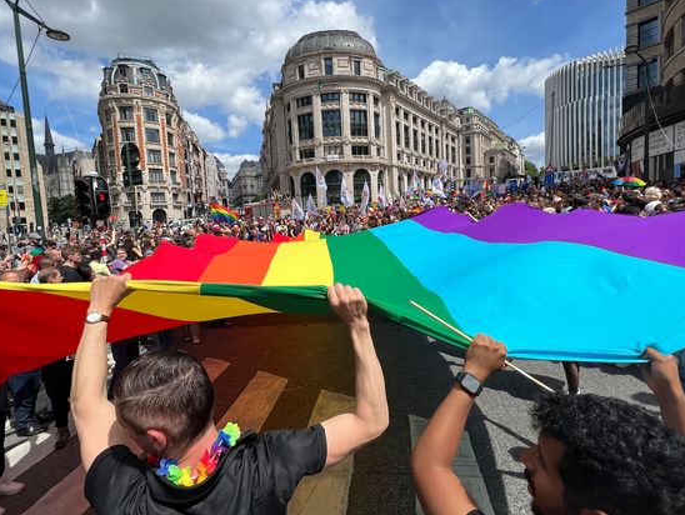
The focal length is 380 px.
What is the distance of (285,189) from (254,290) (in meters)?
65.5

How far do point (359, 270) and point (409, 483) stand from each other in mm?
1962

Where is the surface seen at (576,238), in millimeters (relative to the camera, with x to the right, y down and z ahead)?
(2189, -191, 3604)

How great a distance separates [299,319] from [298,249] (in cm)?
240

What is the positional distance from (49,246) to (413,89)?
7866 centimetres

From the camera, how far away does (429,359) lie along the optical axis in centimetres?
613

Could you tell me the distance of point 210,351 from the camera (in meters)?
6.96

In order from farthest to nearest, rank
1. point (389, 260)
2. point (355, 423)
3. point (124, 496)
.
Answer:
point (389, 260), point (355, 423), point (124, 496)

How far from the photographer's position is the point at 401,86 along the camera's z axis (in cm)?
7251

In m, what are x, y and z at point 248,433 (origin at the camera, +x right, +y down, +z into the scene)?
(-0.37, 0.69, 1.55)

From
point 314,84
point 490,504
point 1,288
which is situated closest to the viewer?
point 1,288

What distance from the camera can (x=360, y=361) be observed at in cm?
167

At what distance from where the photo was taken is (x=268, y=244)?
20.7 feet

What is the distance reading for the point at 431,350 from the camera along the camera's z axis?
649cm

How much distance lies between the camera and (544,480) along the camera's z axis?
1232mm

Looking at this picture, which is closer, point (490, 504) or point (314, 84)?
point (490, 504)

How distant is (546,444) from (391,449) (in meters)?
3.01

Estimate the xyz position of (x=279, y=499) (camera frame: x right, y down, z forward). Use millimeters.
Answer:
(-229, 870, 1430)

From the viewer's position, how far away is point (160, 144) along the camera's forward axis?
216 ft

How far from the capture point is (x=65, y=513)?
3.40 metres

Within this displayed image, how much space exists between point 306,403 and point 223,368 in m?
1.94

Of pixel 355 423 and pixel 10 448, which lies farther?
pixel 10 448

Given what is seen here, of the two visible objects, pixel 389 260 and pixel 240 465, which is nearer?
pixel 240 465
